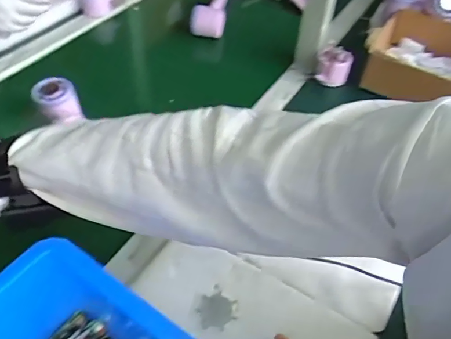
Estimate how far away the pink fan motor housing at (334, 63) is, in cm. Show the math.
Edge pixels: (338, 46), (328, 87)
Actual size ≈ 7.3 cm
Apparent size = sqrt((338 - 328)^2 + (87 - 46)^2) = 42 px
Focal length ≈ 430 px
Depth = focal length * actual size / apparent size = 430 * 7.3 / 42 = 74.7 cm
